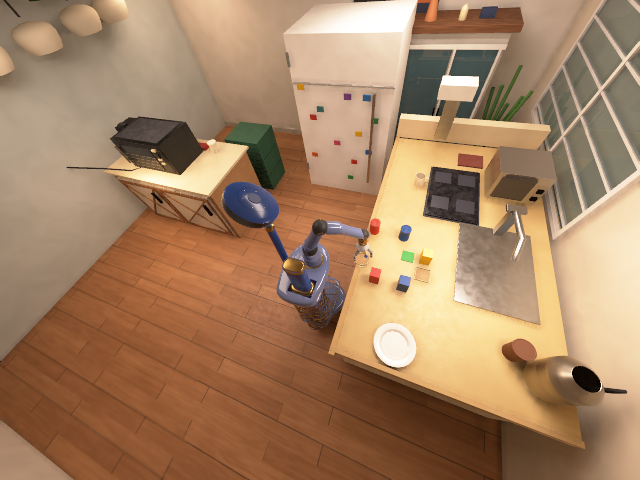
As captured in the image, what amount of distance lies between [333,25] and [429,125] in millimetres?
1303

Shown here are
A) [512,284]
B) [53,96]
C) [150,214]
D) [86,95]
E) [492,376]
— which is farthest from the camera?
[150,214]

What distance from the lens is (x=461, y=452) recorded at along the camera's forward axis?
1830 millimetres

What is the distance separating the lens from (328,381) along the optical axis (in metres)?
2.192

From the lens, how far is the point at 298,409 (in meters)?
2.099

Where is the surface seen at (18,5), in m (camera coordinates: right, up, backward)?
(-2.891, 2.248, -2.218)

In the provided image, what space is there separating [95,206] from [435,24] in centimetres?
463.1

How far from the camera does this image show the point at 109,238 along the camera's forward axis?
3401mm

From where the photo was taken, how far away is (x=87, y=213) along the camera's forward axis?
3.089m

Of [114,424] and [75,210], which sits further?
[75,210]

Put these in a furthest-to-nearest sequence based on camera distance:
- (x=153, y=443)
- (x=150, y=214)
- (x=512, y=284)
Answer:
(x=150, y=214), (x=153, y=443), (x=512, y=284)

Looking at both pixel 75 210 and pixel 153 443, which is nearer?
pixel 153 443

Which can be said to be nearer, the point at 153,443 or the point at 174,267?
the point at 153,443

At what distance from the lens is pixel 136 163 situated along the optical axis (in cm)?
281.5

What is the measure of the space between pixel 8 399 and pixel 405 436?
4.006 meters

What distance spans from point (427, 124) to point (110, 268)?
4402 mm

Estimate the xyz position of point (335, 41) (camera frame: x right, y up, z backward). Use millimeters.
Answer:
(138, 1763, -2054)

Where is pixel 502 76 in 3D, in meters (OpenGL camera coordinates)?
(2.216, 1.985, -2.808)

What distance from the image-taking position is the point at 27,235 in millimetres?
2625

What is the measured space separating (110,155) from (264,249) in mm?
2493

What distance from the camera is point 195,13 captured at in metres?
3.427

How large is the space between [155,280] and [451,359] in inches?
132.66

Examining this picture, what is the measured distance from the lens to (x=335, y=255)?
2.928 meters
